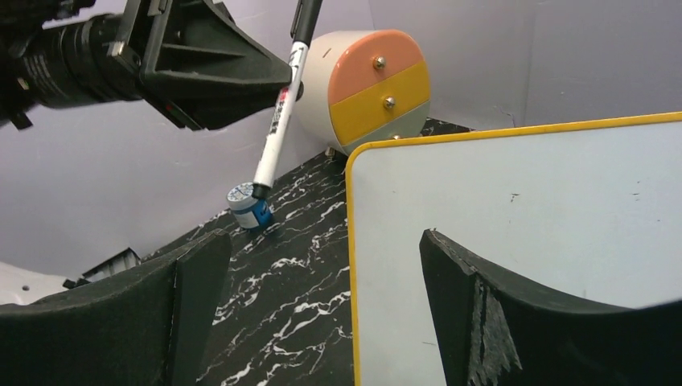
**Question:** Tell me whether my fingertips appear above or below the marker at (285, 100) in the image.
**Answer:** below

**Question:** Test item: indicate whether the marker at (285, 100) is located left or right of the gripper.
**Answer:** left

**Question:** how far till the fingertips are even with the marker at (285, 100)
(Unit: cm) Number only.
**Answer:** 8.9

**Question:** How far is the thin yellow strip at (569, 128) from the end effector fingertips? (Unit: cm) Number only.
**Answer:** 19.6

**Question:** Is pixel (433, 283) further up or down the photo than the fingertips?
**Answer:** down

